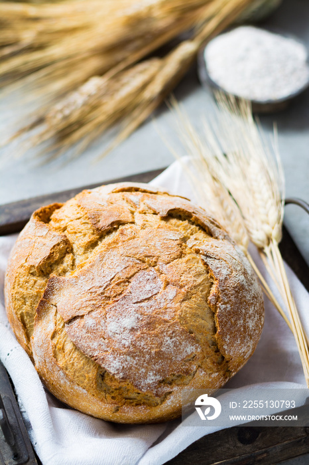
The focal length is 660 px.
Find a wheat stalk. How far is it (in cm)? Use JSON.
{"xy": [215, 190], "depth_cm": 59.3}
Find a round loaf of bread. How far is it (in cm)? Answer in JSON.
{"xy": [130, 302], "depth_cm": 46.6}
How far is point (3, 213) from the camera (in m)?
0.60
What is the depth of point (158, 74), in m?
0.81
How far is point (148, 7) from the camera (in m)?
0.79
